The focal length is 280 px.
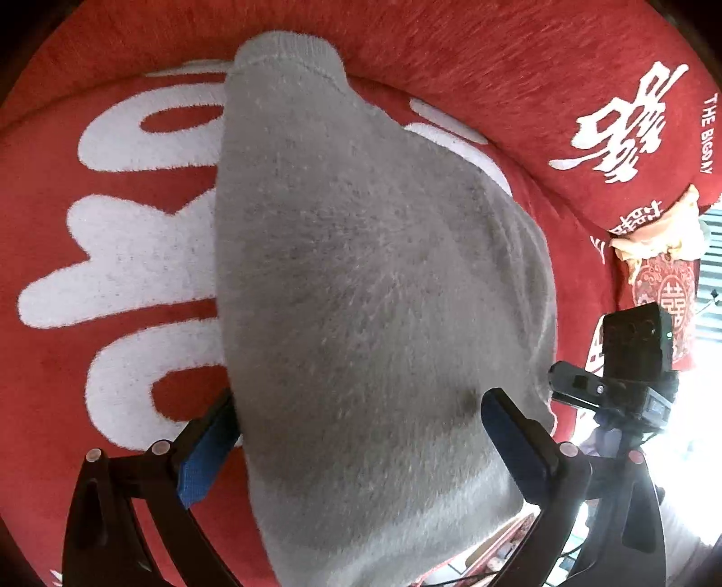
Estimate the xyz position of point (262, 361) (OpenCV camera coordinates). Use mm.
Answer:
(-40, 23, 106)

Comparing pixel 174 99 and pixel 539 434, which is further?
pixel 174 99

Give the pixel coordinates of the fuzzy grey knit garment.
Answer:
(370, 307)

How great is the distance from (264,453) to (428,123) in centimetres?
24.7

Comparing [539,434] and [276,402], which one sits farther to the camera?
[276,402]

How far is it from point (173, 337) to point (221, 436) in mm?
58

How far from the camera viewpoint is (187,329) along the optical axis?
11.6 cm

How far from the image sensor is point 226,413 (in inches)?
3.58

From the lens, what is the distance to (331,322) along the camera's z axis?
0.362 feet

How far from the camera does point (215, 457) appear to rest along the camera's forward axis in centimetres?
7.9

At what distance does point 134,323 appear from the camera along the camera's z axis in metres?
0.102

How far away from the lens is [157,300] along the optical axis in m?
0.109

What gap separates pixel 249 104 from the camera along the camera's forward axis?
0.106m

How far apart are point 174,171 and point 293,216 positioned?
0.078 m

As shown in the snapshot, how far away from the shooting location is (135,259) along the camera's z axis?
0.337ft

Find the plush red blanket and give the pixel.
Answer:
[113,407]

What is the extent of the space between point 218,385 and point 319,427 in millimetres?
59

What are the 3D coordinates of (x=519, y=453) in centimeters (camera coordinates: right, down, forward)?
(5.3, 5.0, 7.3)
